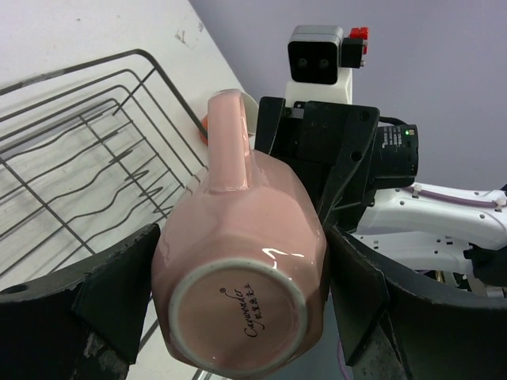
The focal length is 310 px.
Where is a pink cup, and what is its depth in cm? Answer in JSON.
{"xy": [240, 284], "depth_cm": 10.9}
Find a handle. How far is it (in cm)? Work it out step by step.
Pixel: (230, 174)
Opposite edges: (208, 141), (248, 140)
Size in the image = sqrt((248 - 208)^2 + (141 - 140)^2) = 40 px
Physical size ≈ 1.8 cm
Distance = focal length * physical size / size in the image = 310 * 1.8 / 40 = 13.9 cm
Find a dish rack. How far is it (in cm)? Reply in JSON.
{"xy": [103, 150], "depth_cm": 44.2}
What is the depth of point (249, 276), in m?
0.107
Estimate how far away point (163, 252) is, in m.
0.118
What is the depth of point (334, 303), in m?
0.119
